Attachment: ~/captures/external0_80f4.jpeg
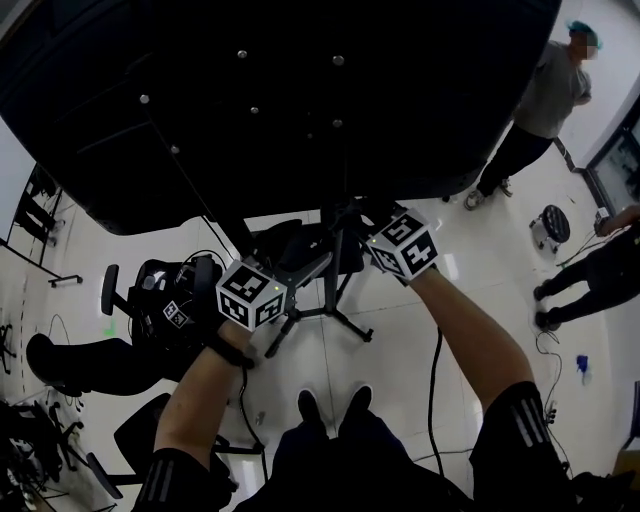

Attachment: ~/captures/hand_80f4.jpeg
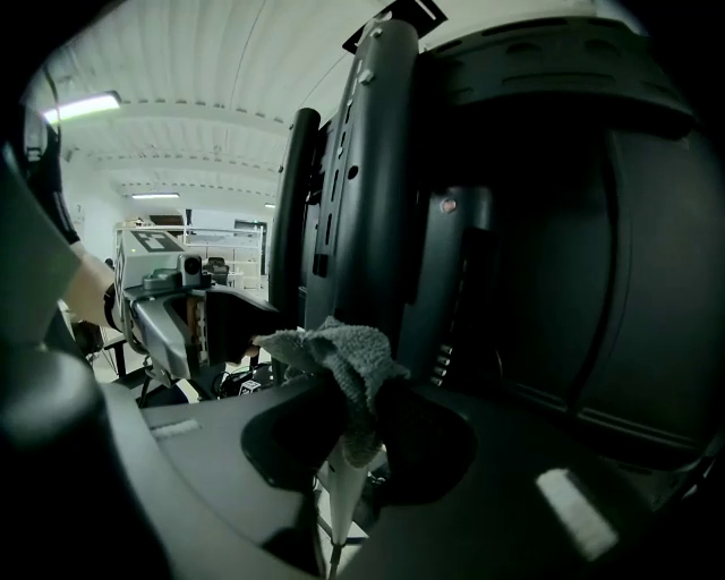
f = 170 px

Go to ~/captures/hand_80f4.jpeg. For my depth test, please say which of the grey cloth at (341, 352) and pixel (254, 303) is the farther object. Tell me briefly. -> Of the grey cloth at (341, 352) and pixel (254, 303), the one sitting further away is pixel (254, 303).
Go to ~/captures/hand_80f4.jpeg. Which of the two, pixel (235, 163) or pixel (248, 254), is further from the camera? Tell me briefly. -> As for pixel (235, 163) and pixel (248, 254), the farther away is pixel (248, 254).
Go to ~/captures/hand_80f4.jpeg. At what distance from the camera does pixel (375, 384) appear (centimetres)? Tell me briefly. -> From where the picture was taken, pixel (375, 384) is about 8.6 cm away.
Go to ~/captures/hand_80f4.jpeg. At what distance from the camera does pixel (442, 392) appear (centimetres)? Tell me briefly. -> Looking through the camera, pixel (442, 392) is about 6.6 cm away.
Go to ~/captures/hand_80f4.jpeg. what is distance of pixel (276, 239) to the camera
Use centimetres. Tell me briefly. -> Pixel (276, 239) has a depth from the camera of 25.4 cm.
